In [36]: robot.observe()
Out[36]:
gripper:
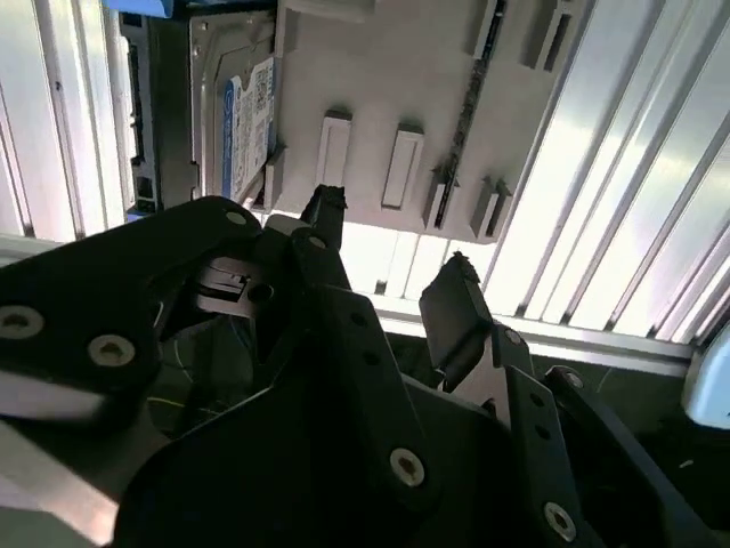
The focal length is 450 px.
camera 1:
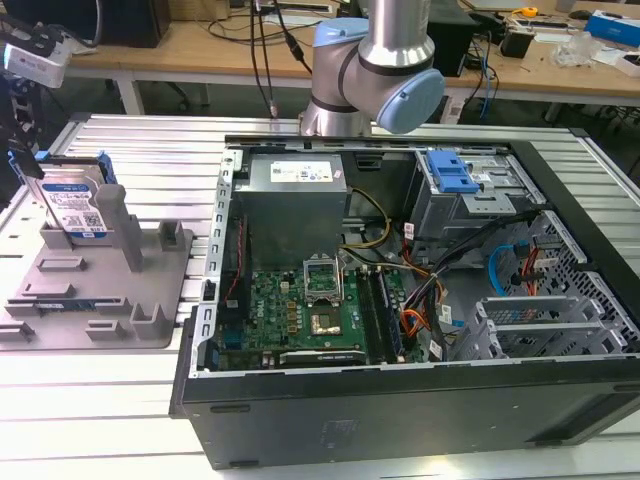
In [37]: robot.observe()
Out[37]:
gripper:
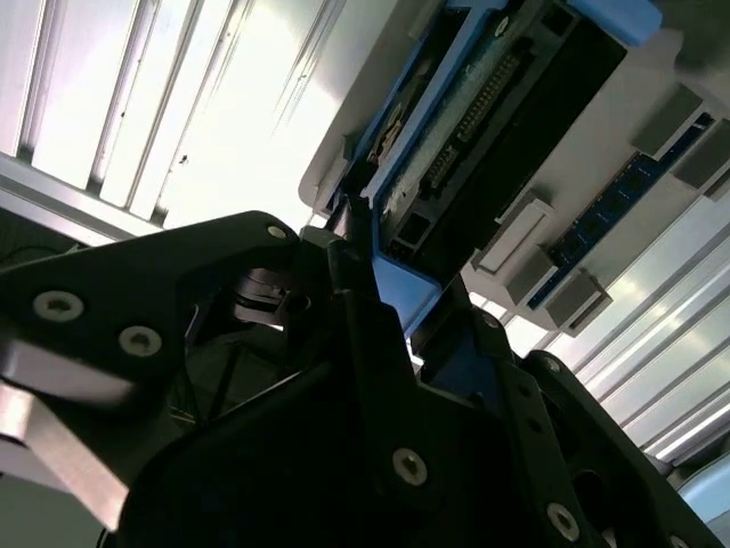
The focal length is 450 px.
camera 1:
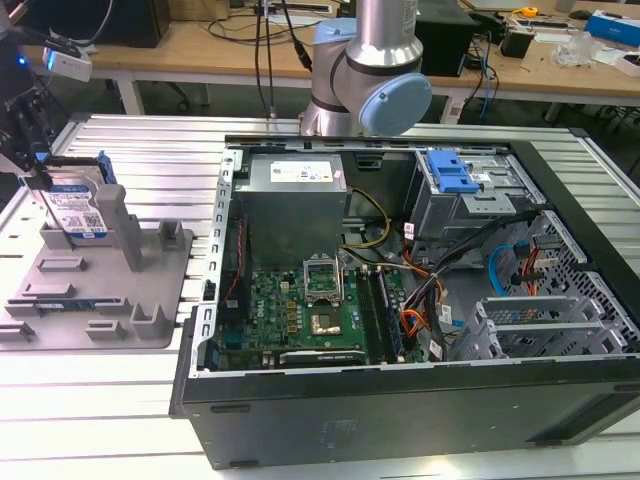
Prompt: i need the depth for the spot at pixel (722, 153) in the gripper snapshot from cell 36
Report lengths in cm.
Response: Estimated at 30.4 centimetres.

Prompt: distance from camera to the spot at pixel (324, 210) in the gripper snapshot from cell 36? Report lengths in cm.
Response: It's about 13.5 centimetres away.

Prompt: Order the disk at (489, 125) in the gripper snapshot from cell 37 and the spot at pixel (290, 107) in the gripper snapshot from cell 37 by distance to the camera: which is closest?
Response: Going with the disk at (489, 125) in the gripper snapshot from cell 37.

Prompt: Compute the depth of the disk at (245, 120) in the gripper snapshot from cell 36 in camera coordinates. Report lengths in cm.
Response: 21.2 centimetres from the camera.

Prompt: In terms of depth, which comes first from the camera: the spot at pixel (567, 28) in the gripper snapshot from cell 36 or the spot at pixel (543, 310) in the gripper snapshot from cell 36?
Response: It looks like the spot at pixel (567, 28) in the gripper snapshot from cell 36 is nearer.

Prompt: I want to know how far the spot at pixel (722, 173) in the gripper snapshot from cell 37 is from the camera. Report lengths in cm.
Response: Looks like 23.8 centimetres.

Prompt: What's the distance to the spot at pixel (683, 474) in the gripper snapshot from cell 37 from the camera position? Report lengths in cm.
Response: 39.4 centimetres.

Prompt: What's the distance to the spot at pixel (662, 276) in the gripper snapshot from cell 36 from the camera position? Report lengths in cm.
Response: Depth: 35.5 centimetres.

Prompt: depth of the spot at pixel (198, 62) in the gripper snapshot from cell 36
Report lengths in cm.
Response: The camera is 14.4 centimetres from the spot at pixel (198, 62) in the gripper snapshot from cell 36.

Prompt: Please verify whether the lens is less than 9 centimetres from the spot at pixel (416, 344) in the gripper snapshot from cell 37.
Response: No.

